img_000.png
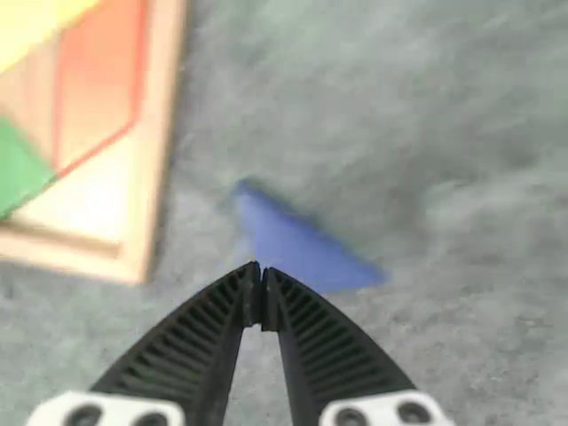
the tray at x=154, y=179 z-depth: 14.3 centimeters
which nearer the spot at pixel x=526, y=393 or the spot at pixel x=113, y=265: the spot at pixel x=113, y=265
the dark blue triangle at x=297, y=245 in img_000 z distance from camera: 15.9 centimeters
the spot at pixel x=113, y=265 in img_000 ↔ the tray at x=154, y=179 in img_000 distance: 3.9 centimeters
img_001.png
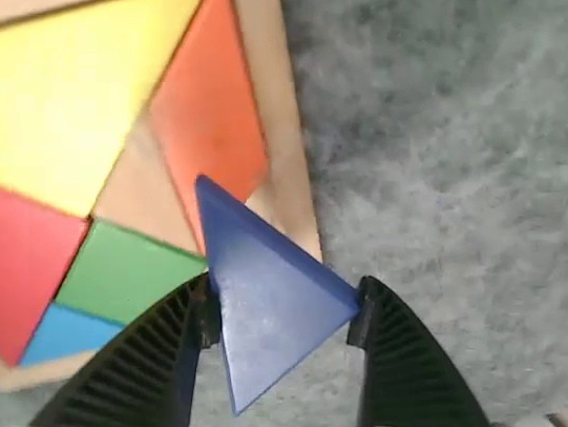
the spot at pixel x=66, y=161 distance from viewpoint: 12.2 centimeters
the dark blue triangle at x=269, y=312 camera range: 11.5 centimeters
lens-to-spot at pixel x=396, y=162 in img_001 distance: 14.4 centimeters
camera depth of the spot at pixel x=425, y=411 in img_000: 7.5 centimeters
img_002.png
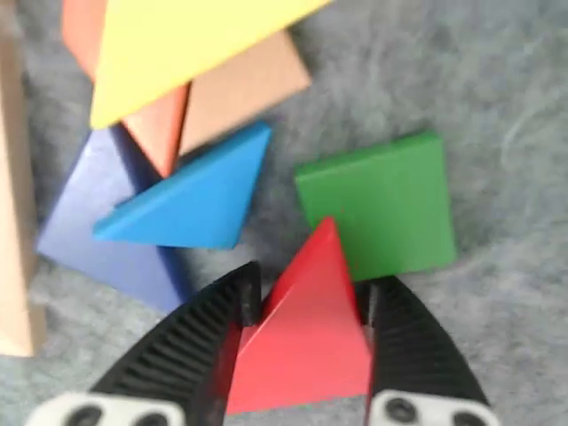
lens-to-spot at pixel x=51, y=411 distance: 7.0 centimeters
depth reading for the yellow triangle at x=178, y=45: 7.1 centimeters
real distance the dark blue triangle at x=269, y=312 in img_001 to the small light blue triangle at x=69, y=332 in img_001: 8.0 centimeters
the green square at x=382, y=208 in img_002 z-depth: 10.0 centimeters
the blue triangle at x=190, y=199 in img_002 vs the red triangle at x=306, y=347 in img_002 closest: the blue triangle
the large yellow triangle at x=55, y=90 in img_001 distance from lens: 11.2 centimeters
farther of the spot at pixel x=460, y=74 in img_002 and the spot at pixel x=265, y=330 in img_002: the spot at pixel x=265, y=330 in img_002
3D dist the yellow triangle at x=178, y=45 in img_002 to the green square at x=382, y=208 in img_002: 5.9 centimeters
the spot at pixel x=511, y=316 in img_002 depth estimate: 12.4 centimeters
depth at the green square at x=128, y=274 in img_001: 14.4 centimeters
